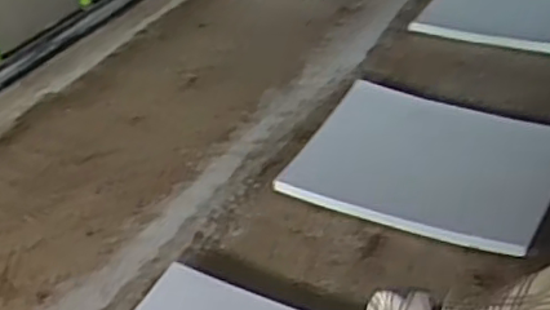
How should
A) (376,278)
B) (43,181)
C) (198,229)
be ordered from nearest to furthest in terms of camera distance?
(376,278)
(198,229)
(43,181)

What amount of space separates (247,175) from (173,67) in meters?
0.30

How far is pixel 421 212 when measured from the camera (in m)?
0.75

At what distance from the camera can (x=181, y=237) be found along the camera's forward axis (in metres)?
0.79

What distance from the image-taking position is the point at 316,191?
31.38 inches

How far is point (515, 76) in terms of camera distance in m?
0.98

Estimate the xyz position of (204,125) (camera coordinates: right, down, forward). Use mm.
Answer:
(-88, -36, 951)

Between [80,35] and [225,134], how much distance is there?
36.9 centimetres

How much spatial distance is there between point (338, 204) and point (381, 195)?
4.6 centimetres

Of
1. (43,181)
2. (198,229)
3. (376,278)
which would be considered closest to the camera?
(376,278)

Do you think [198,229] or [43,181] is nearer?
[198,229]

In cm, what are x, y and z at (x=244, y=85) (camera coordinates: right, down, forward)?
(-4.0, -9.2, 101.6)

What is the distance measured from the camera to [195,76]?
1.06 metres

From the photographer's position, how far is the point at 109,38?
1187mm

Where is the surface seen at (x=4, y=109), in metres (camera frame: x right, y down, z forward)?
(-0.361, -0.061, 1.020)

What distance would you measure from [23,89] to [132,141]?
226 millimetres

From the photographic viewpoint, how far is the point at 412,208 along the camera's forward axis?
0.76 m

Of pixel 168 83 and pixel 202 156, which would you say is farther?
pixel 168 83

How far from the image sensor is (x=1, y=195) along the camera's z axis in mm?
859

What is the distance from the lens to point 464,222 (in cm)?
73.2

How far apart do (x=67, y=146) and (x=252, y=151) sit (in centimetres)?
22.9

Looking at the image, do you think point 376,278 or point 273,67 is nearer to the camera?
point 376,278

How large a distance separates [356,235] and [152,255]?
0.20 meters
